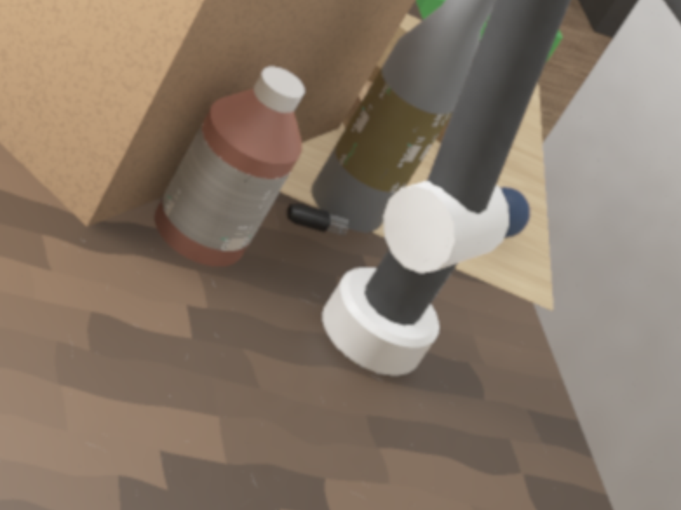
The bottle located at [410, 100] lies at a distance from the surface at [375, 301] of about 0.15 m.
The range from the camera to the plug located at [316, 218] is 1.32 m.
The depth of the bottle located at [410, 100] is 1.28 m.
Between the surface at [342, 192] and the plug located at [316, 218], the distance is 0.03 m.
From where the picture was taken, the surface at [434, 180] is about 1.18 m away.
